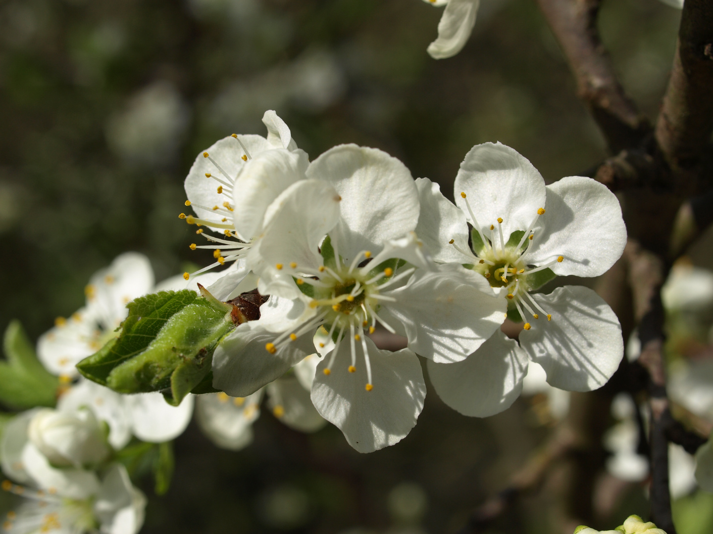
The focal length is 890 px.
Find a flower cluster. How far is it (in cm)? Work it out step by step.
Location: (404, 278)
Edge pixels: (190, 246), (611, 310)
Apparent size = sqrt((611 - 190)**2 + (310 - 246)**2) = 426 px
Physical size ~ 4.4 cm
Distance = focal length * physical size / apparent size = 890 * 4.4 / 426 = 9.2 cm
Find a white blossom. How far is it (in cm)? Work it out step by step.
Location: (517, 271)
Edge pixels: (508, 147), (551, 384)
Apparent size = sqrt((551 - 508)**2 + (384 - 147)**2) = 241 px
Physical size ~ 2.6 cm
Distance = focal length * physical size / apparent size = 890 * 2.6 / 241 = 9.6 cm
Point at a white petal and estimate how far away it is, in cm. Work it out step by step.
Location: (445, 312)
Edge pixels: (377, 312), (504, 313)
Apparent size = sqrt((504 - 377)**2 + (313 - 312)**2) = 127 px
Physical size ~ 1.3 cm
Distance = focal length * physical size / apparent size = 890 * 1.3 / 127 = 9.1 cm
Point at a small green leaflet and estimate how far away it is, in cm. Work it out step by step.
Location: (163, 344)
Edge pixels: (94, 380), (229, 307)
Apparent size = sqrt((229 - 94)**2 + (380 - 307)**2) = 153 px
Physical size ~ 1.5 cm
Distance = focal length * physical size / apparent size = 890 * 1.5 / 153 = 8.7 cm
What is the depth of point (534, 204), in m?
0.094
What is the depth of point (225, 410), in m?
0.127
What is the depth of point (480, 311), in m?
0.089
